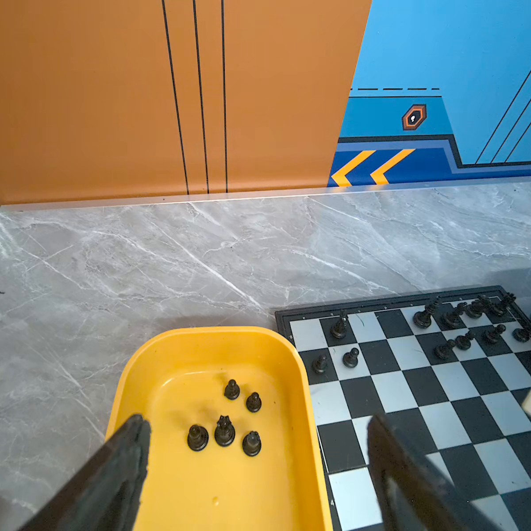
what's the forward distance to the yellow tray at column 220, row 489 from the fingertips along the approach axis
Round it.
9 cm
Left or right of the claw is the yellow tray?
left
